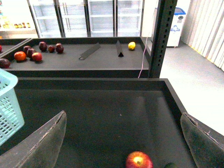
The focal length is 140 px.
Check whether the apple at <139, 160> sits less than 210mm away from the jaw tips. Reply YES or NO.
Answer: NO
